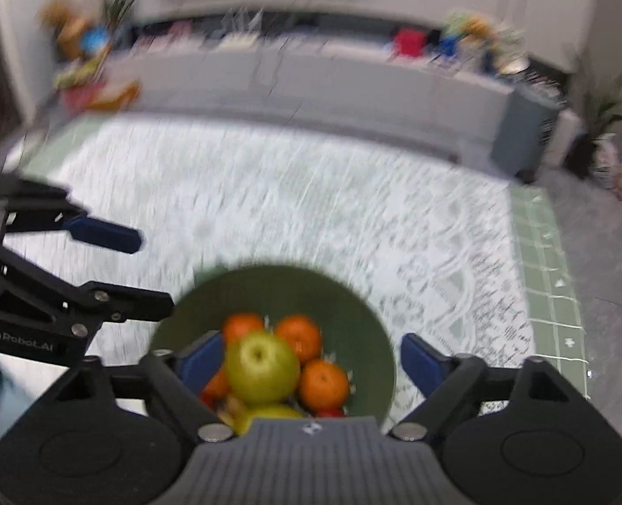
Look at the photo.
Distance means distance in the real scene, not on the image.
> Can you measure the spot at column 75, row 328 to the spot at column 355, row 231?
roughly 373 mm
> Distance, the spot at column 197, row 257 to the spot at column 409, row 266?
roughly 269 mm
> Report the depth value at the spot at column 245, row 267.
roughly 296 mm
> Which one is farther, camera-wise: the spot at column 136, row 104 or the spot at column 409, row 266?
the spot at column 136, row 104
